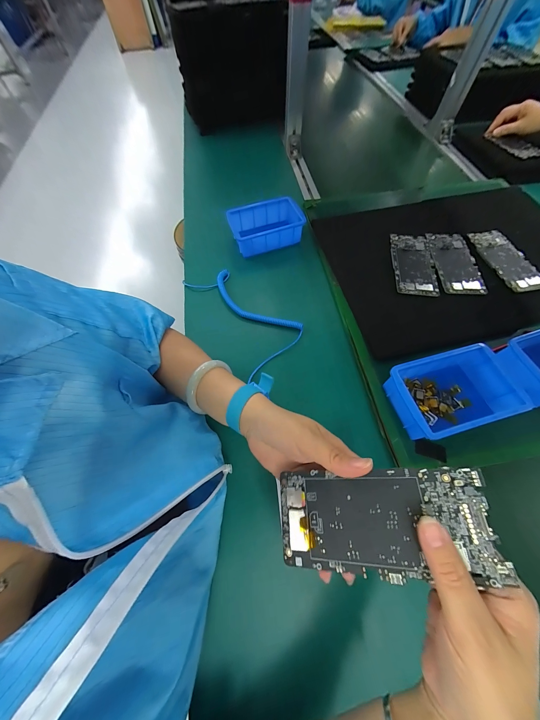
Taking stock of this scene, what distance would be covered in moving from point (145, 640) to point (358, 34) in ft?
6.67

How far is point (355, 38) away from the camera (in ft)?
3.67

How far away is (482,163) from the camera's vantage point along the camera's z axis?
0.70m

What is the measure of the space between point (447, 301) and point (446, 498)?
363 millimetres

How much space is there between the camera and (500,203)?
21.14 inches

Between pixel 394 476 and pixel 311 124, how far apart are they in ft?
2.73

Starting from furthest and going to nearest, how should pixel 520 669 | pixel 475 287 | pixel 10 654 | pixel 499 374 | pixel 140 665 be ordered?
pixel 475 287, pixel 499 374, pixel 140 665, pixel 520 669, pixel 10 654

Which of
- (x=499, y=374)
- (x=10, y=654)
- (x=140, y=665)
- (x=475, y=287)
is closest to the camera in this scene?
(x=10, y=654)

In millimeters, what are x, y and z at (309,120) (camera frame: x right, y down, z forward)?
(101, -621, 628)

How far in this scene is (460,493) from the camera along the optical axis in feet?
0.58

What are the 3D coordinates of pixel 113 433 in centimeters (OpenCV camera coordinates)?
(-13.9, 6.6, 21.5)

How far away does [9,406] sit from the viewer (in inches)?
5.86

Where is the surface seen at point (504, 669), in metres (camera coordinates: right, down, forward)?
(0.129, 0.171, 0.134)

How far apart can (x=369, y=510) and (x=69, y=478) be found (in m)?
0.23

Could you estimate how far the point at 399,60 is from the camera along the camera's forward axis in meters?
0.95

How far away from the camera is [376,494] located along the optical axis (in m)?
0.20

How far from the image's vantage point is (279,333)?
0.57 meters

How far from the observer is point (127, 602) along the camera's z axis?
0.14 meters

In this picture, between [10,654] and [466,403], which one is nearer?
[10,654]

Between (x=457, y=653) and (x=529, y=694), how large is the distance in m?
0.03

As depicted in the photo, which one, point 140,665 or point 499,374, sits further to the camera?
point 499,374

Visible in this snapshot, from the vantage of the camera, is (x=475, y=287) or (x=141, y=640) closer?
(x=141, y=640)

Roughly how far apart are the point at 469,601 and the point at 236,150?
3.596 feet
